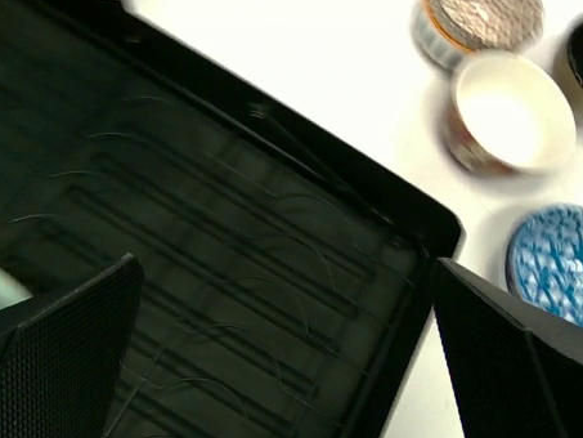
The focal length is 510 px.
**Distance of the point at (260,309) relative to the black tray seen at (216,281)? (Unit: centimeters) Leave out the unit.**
3.6

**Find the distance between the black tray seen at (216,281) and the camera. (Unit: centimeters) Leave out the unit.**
34.8

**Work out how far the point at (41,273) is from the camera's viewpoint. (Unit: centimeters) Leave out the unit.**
32.6

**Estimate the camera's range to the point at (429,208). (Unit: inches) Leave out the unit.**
12.7

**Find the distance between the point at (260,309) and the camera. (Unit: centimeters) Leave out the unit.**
34.7

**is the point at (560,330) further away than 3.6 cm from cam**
Yes

